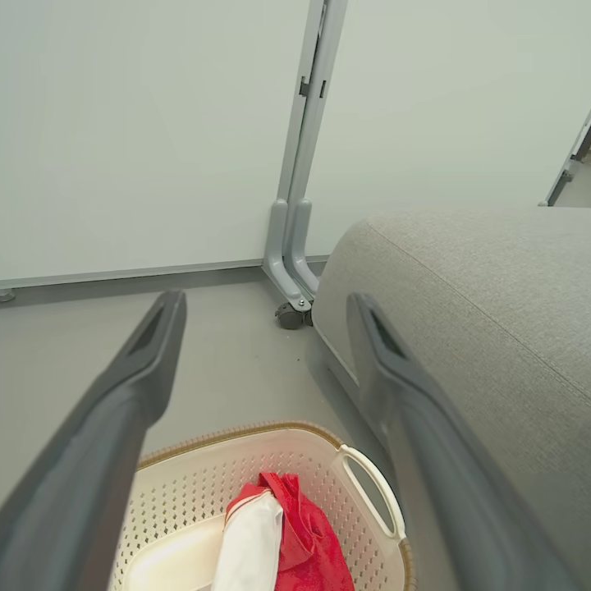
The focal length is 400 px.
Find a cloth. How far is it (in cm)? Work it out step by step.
Location: (249, 556)
Edges: (223, 536), (279, 547)
Size in pixels = √((279 - 223)² + (547 - 536)²) = 57 px
Real size ≈ 6.5 cm
Depth = focal length × real size / size in pixels = 400 × 6.5 / 57 = 45.6 cm
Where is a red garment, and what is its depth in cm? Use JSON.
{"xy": [310, 534], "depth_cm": 40.8}
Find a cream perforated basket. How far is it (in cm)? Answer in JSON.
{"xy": [190, 477], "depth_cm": 47.1}
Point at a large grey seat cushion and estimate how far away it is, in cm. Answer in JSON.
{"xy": [584, 318], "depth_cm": 42.1}
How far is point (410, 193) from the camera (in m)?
1.069
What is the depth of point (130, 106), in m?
0.703
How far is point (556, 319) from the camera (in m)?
0.421
